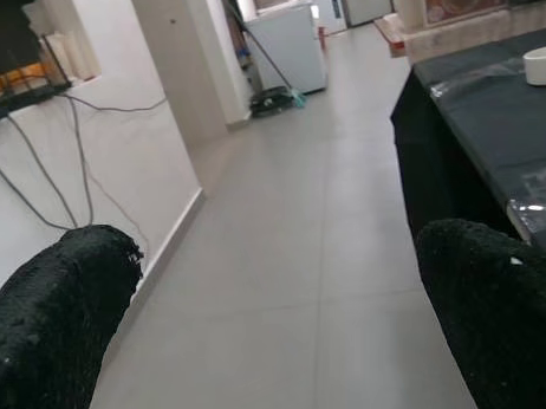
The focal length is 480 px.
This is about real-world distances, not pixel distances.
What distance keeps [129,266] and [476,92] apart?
2.261 ft

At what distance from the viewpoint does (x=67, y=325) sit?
2.77 inches

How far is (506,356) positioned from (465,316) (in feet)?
0.040

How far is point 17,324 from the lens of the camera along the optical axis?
0.063 meters

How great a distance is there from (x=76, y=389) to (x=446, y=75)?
830 mm

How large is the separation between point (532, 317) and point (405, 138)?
0.979 meters

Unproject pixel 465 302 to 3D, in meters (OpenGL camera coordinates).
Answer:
(0.034, -0.017, -0.088)

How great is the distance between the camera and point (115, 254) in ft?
0.296

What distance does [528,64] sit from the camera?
0.654m

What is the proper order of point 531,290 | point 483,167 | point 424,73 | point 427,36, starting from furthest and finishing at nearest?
point 427,36, point 424,73, point 483,167, point 531,290

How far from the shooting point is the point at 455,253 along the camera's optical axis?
0.090 meters

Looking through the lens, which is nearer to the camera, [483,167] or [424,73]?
[483,167]

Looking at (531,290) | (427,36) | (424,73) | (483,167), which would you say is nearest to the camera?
(531,290)

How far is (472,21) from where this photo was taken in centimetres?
121.1

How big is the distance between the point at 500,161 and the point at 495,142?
0.051 metres

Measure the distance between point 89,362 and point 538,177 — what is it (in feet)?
1.457

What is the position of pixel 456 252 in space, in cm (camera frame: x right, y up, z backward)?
(3.3, -0.9, -9.0)

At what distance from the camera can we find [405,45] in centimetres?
124.3

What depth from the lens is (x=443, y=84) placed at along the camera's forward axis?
0.760 m

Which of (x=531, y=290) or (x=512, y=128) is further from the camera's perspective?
(x=512, y=128)

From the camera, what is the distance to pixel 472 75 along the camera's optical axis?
75.8 cm

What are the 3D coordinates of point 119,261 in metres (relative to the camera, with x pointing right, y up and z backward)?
(-0.030, -0.011, -0.092)
